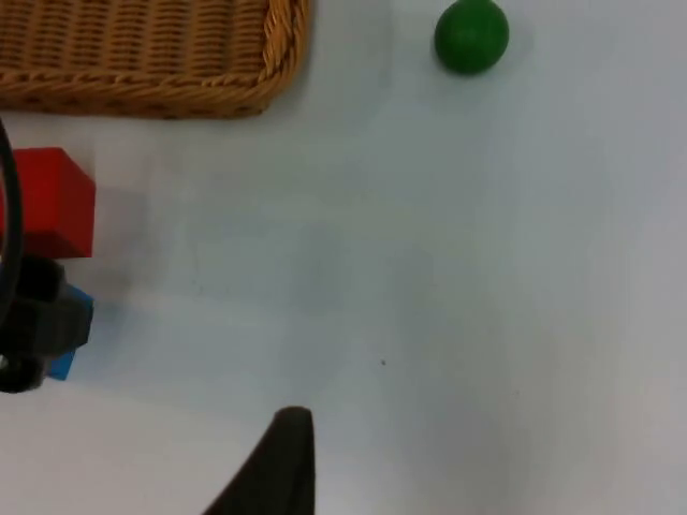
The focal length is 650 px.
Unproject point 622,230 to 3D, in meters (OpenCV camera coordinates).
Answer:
(0.162, -0.027, 0.383)

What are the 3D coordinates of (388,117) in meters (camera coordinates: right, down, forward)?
(0.029, -0.099, 0.409)

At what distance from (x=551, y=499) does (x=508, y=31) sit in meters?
0.27

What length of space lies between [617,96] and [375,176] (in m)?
0.16

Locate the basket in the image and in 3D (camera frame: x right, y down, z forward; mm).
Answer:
(141, 59), at (-125, -135, 409)

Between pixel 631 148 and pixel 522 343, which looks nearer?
pixel 522 343

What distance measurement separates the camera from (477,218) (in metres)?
0.39

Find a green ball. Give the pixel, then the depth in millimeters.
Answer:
[471,35], 382 millimeters

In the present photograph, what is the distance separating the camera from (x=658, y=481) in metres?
0.34

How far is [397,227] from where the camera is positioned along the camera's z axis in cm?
38.7

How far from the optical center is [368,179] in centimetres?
39.7

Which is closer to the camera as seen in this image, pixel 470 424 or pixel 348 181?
pixel 470 424

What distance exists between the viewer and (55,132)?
0.41m

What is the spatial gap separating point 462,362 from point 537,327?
4.7cm

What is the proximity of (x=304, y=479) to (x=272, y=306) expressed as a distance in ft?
0.93

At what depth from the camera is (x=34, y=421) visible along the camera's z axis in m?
0.36

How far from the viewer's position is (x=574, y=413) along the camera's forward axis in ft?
1.16

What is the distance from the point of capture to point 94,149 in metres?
0.41
